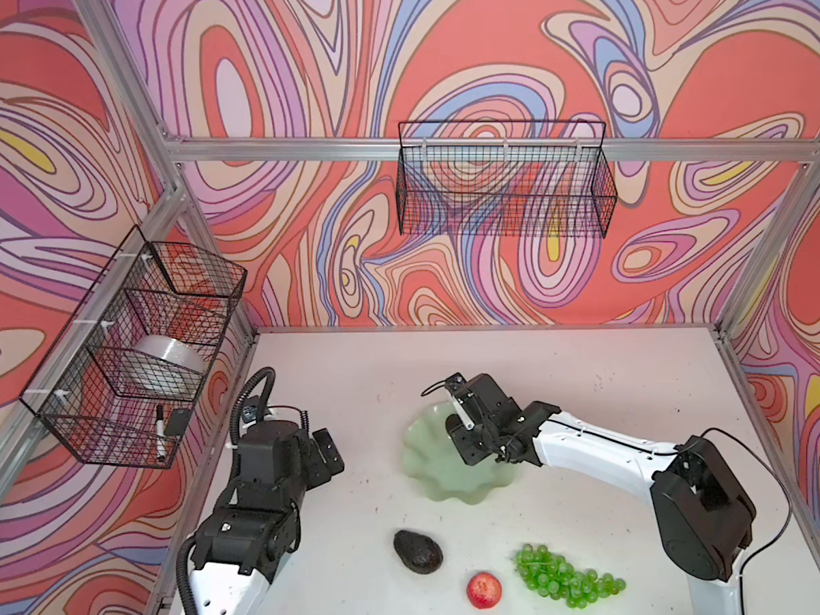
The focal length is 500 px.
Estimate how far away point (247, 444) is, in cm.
54.0
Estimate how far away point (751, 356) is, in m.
1.193
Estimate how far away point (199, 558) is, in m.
0.488
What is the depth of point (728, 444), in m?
0.543
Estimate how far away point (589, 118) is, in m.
0.918
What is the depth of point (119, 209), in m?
0.814
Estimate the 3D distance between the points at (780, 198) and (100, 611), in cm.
142.5
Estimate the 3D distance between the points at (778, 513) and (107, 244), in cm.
125.0
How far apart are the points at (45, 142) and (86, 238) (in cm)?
13.0
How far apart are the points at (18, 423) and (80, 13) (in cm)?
60.0
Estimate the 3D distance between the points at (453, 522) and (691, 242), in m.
0.797
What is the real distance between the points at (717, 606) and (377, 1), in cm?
97.4
